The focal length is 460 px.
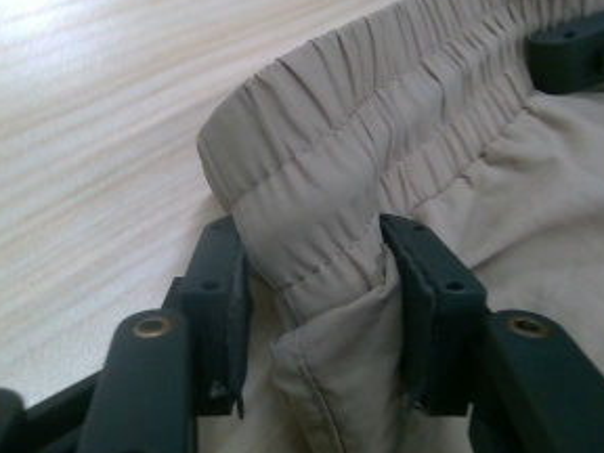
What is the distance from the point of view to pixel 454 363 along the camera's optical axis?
77 millimetres

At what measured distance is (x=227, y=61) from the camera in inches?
6.09

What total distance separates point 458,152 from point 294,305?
0.302ft

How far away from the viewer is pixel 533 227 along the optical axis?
144mm

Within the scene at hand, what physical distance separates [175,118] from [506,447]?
11.8 cm

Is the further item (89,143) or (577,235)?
(577,235)

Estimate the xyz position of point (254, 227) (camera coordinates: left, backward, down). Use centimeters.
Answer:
(1.0, -9.3, 0.0)

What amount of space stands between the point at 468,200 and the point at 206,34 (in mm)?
106

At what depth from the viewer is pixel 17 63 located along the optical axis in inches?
5.15

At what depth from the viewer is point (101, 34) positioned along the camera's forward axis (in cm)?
14.5

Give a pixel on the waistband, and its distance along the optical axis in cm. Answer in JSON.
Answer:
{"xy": [319, 225], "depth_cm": 9.3}

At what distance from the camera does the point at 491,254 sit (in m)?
0.134

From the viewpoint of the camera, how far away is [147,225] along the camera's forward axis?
0.120m

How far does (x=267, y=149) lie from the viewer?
9.5 centimetres

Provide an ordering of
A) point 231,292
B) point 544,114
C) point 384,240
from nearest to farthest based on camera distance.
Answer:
point 231,292 → point 384,240 → point 544,114

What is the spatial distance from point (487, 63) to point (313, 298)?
0.121m

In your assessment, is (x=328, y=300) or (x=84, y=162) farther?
(x=84, y=162)

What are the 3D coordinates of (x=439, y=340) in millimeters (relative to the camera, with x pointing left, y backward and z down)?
(-22, -76, 19)
